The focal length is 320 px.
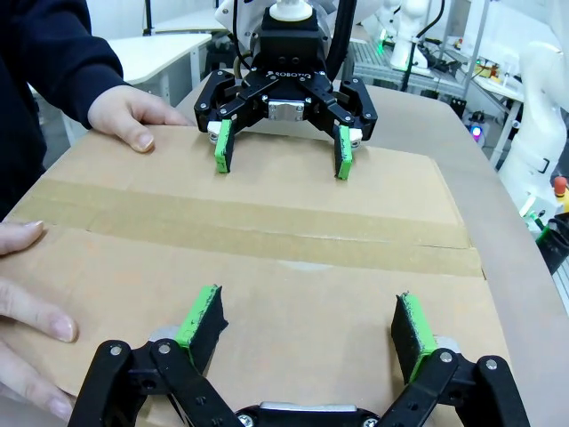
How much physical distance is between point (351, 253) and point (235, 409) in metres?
0.112

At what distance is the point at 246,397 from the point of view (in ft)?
0.380

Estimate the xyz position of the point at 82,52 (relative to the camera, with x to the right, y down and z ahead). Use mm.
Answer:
(-223, -182, 271)

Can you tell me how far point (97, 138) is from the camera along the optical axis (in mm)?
275

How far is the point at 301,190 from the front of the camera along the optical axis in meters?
0.230

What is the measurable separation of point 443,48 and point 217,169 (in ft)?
7.365

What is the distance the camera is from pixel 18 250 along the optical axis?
6.46 inches

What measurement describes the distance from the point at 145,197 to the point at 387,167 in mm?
193

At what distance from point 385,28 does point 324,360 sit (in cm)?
232.7

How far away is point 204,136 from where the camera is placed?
0.279m

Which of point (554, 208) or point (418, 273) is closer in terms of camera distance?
point (418, 273)

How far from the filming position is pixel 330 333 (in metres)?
0.141

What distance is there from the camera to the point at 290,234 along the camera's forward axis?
198mm

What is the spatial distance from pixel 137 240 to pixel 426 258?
0.179 meters

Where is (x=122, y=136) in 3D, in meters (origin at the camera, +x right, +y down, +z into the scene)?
(-0.147, -0.074, 0.260)

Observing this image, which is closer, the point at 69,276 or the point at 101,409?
the point at 101,409

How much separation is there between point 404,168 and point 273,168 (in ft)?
0.366

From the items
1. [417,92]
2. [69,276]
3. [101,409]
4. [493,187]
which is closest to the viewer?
[101,409]

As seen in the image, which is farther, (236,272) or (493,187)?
(493,187)

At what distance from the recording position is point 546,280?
308 mm

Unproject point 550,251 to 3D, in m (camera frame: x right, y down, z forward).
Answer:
(0.513, 0.063, 0.468)

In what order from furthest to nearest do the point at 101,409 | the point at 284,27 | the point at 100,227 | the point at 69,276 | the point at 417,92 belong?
the point at 417,92 → the point at 284,27 → the point at 100,227 → the point at 69,276 → the point at 101,409

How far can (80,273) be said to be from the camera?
16.2cm
